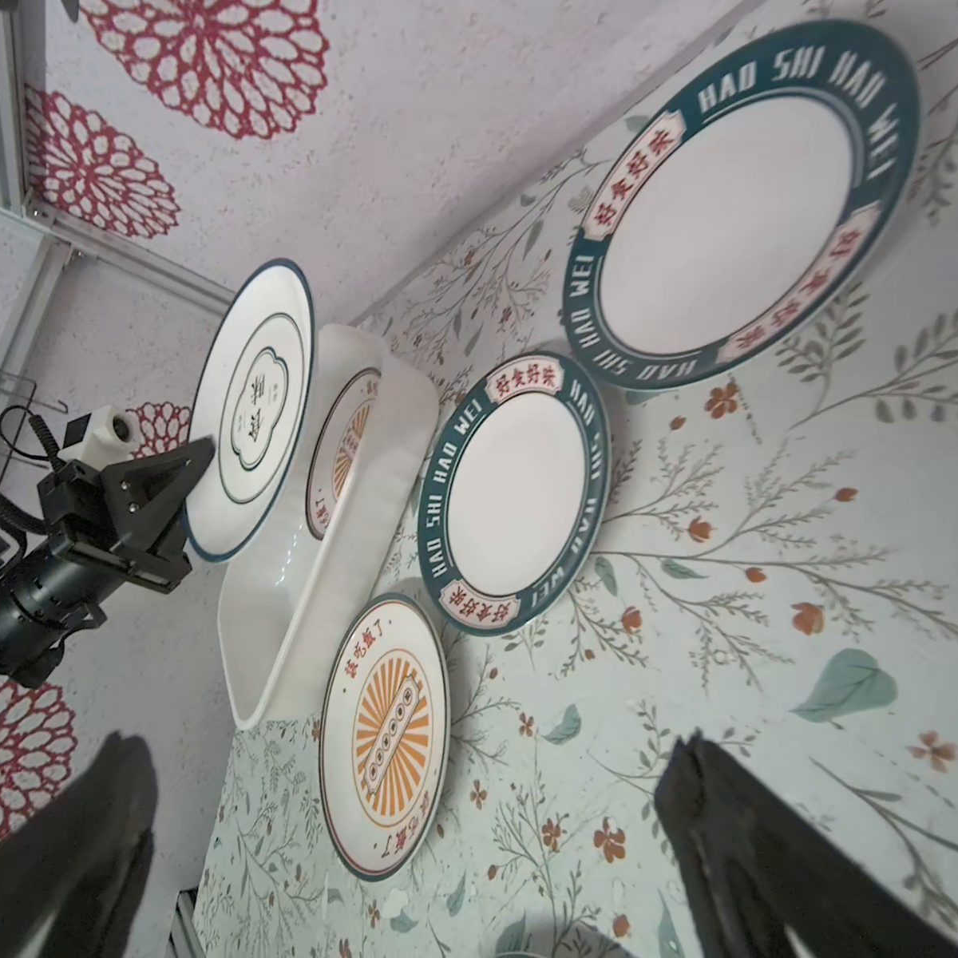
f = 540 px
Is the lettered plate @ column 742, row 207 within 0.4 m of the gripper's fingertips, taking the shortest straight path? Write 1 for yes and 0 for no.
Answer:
1
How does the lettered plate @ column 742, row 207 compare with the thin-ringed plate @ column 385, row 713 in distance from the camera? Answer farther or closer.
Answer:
closer
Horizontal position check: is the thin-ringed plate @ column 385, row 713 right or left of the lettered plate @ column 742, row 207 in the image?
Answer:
left
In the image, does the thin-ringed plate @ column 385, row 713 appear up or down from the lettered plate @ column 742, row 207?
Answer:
down
